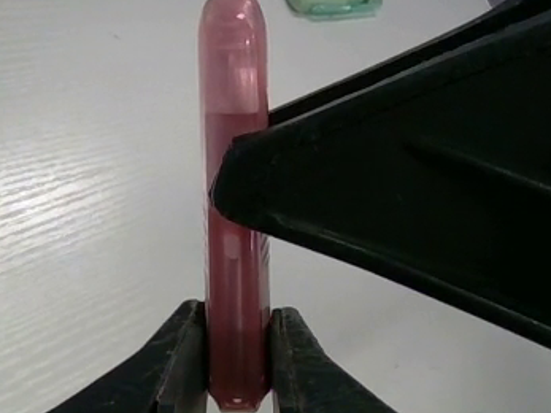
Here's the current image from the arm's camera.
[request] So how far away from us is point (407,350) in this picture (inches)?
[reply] 14.9 in
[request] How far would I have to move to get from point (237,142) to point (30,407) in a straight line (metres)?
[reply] 0.182 m
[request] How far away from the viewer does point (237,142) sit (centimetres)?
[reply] 11.0 cm
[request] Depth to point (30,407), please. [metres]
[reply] 0.240 m
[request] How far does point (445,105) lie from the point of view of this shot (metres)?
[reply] 0.104 m
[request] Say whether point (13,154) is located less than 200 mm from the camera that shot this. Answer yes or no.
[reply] no
